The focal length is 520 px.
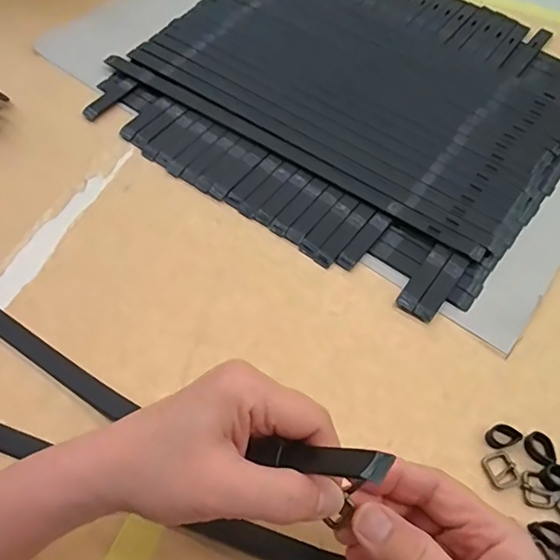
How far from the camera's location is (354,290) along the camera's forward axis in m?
0.41

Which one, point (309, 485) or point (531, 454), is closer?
point (309, 485)

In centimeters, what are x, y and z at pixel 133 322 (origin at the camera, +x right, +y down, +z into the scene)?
(-10.9, 3.1, 38.5)

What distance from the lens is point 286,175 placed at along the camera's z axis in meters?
0.46

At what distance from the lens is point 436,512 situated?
251 mm

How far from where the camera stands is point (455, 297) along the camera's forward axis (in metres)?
0.41

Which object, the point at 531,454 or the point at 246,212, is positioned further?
the point at 246,212

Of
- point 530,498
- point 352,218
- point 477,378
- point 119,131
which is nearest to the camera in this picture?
point 530,498

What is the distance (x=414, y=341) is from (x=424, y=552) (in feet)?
0.62

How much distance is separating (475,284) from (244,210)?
20.1 centimetres

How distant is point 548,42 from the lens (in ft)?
1.96

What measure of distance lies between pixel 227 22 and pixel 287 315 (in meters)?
0.36

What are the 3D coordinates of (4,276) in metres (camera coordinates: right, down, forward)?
(-0.214, -0.003, 0.400)

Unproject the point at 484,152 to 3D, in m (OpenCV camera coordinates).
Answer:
(0.194, -0.121, 0.490)

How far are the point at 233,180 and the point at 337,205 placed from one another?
0.311 ft

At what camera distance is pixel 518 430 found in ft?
1.18

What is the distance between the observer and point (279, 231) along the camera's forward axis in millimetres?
434

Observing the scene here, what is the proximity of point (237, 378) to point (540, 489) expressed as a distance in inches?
9.01

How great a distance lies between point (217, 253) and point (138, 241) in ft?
0.21

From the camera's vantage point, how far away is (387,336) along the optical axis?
394 millimetres

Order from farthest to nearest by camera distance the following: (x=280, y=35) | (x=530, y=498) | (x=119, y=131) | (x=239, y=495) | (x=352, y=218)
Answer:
(x=280, y=35), (x=119, y=131), (x=352, y=218), (x=530, y=498), (x=239, y=495)

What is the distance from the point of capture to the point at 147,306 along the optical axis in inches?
15.39

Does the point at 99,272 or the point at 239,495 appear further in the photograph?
the point at 99,272
